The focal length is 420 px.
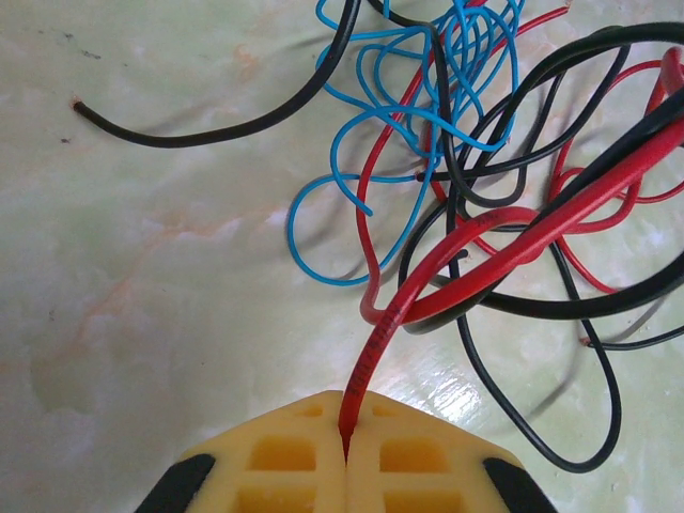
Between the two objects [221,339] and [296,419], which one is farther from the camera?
[221,339]

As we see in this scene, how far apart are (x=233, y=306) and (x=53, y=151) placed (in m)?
0.071

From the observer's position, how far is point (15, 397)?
0.113 metres

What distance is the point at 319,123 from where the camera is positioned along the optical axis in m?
0.157

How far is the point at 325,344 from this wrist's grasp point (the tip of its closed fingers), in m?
0.050

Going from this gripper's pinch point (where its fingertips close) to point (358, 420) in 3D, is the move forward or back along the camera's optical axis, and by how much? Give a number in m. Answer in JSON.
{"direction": "back", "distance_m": 0.021}

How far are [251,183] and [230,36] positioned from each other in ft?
0.180

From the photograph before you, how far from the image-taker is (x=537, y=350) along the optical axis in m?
0.176

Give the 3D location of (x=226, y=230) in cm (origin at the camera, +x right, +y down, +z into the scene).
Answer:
(-3.8, -0.9, 13.9)

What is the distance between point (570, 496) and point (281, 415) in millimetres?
156

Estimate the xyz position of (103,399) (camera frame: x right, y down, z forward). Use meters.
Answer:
(-0.069, 0.041, 0.120)

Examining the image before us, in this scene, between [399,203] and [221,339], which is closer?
[221,339]

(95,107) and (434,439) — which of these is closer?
(434,439)

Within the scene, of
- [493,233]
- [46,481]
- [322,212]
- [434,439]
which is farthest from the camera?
[493,233]

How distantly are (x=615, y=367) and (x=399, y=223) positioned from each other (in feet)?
0.406

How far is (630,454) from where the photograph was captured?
18.5 centimetres

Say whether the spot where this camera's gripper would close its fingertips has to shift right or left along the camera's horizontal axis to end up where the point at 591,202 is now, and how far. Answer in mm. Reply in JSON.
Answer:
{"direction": "right", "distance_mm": 33}

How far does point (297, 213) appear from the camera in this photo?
0.488ft

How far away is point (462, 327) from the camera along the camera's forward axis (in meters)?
0.158

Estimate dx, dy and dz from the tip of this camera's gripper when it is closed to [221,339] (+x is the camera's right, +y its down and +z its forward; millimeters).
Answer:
(-39, -3, 38)

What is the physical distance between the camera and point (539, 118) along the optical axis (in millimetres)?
197

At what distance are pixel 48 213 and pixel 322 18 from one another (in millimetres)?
119

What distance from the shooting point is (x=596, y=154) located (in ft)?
0.679

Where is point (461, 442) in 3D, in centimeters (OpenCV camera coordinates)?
(1.9, 3.1, 6.8)

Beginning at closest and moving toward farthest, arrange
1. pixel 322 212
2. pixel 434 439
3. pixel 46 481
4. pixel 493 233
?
pixel 434 439
pixel 46 481
pixel 322 212
pixel 493 233

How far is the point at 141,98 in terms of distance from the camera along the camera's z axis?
0.136 m
